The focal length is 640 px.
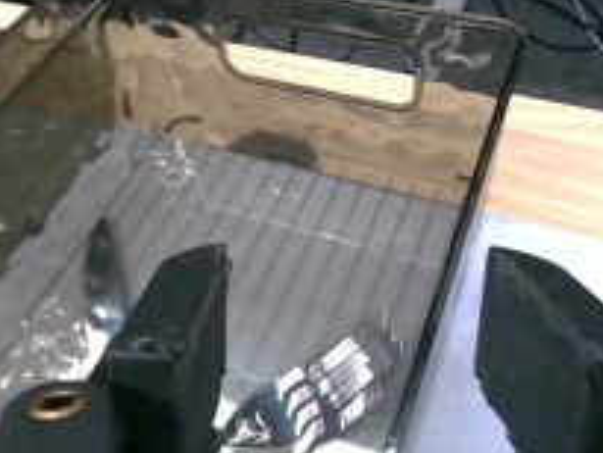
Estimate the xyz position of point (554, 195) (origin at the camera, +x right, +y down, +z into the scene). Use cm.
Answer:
(11.2, -1.4, 28.5)

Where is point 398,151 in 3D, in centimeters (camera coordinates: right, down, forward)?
(3.9, -3.0, 26.2)

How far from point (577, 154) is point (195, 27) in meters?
0.18

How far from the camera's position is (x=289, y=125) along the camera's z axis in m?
0.27

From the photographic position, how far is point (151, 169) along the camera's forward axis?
284 mm

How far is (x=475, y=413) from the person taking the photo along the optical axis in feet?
0.68

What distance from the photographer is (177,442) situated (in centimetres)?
7.1

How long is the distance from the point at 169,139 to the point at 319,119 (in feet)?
0.24

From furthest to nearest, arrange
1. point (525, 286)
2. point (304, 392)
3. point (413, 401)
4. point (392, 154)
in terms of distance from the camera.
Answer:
1. point (392, 154)
2. point (304, 392)
3. point (413, 401)
4. point (525, 286)

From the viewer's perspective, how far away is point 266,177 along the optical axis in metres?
0.28

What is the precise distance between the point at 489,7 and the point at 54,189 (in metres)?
1.40

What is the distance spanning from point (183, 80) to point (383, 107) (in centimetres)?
8.9

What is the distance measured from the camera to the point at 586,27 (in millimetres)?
1386

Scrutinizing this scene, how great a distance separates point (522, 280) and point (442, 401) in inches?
5.24

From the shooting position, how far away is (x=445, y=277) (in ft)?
0.49

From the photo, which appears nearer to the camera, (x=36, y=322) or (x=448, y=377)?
(x=448, y=377)

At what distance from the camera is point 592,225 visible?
0.27 metres

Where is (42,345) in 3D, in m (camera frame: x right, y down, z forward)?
(-0.095, 0.044, 0.231)

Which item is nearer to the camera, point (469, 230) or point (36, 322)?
point (469, 230)

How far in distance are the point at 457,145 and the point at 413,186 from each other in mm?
26

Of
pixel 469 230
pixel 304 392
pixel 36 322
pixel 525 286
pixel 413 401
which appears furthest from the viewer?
pixel 36 322

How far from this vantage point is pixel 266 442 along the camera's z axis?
204 millimetres

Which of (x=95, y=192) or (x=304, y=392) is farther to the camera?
(x=95, y=192)
